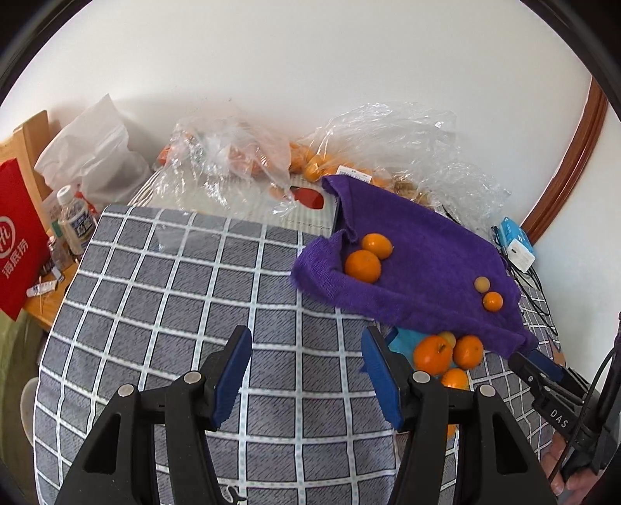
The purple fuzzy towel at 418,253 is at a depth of 321mm.
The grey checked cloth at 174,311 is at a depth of 188mm.
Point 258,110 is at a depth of 365mm.
